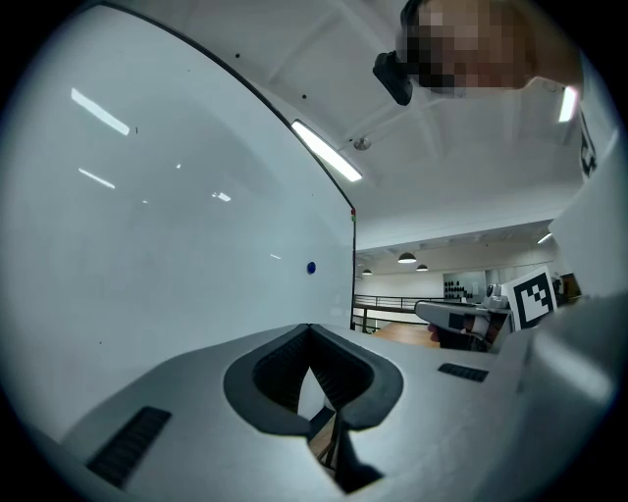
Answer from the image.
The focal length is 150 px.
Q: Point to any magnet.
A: (311, 268)
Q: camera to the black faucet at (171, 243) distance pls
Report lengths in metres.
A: Black faucet not found
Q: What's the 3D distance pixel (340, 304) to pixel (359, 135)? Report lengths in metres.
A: 2.72
